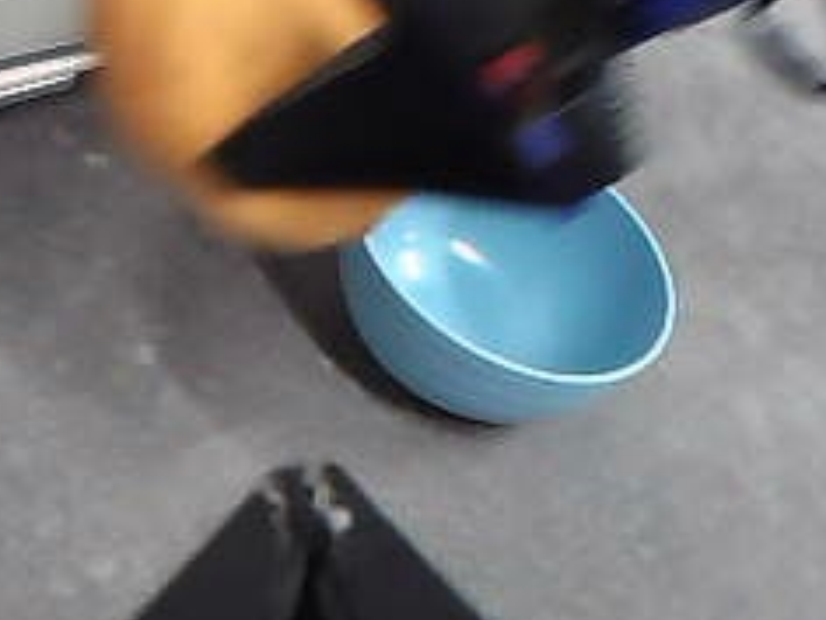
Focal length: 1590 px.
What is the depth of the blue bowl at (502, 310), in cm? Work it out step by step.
True size ≈ 11.1 cm
Opposite edges: (353, 313), (675, 302)
Size in pixels = √((675 - 353)² + (313 - 302)²) = 322 px
Distance from the camera = focal length × true size / size in pixels = 1590 × 11.1 / 322 = 54.8 cm
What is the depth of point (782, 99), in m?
0.778
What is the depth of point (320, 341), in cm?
55.3
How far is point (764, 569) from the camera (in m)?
0.555
